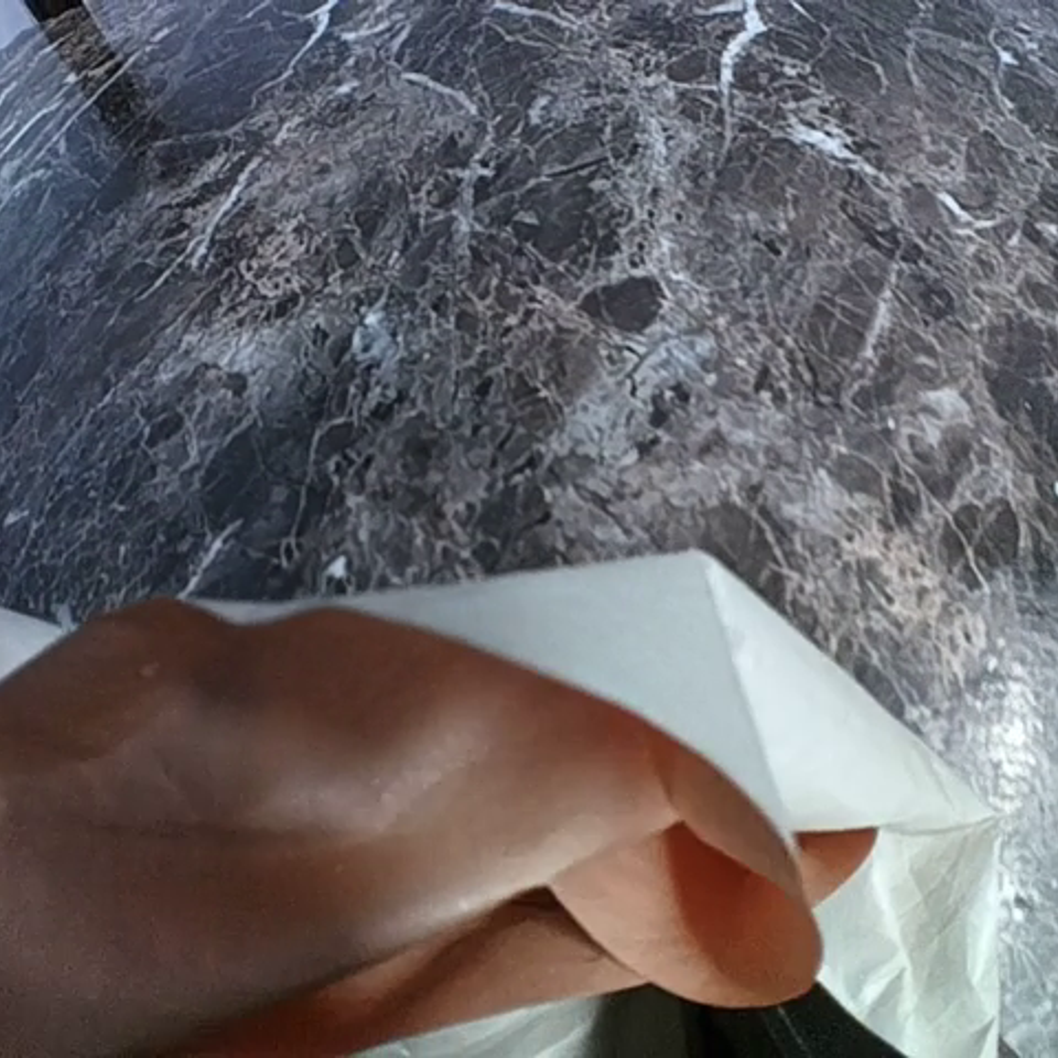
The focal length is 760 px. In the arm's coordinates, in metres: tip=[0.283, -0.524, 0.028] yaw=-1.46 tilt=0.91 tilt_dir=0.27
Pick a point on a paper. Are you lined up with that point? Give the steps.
Paper: pixel (922, 931)
Spot straight below the gripper: (501, 932)
Error right in the picture ≈ 0.063 m
Error up in the picture ≈ -0.008 m
Picture right, in the arm's axes = (cos(yaw), sin(yaw)) = (cos(-1.46), sin(-1.46)) = (0.111, -0.994)
Picture up, in the arm's axes = (-sin(yaw), cos(yaw)) = (0.994, 0.111)
Move = error right * picture right + error up * picture up = 0.063 * (0.111, -0.994) + (-0.008) * (0.994, 0.111) = (-0.001, -0.064) m
Target = tip + move = (0.283, -0.524) + (-0.001, -0.064) = (0.282, -0.588) m
Distance to move = sqrt((-0.001)^2 + (-0.064)^2) = 0.064 m
Lined up (within 0.02 m)? 0.064 >= 0.02, so no
